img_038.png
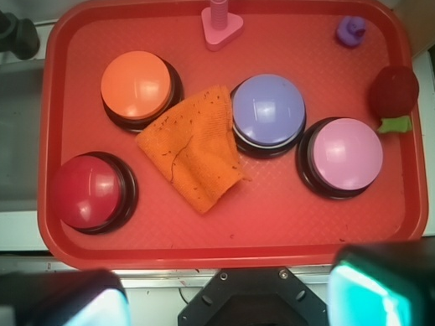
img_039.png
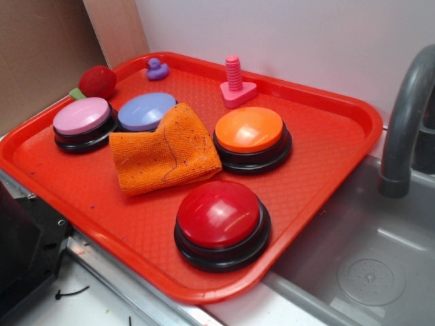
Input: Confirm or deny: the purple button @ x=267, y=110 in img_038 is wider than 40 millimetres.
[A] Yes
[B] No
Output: A
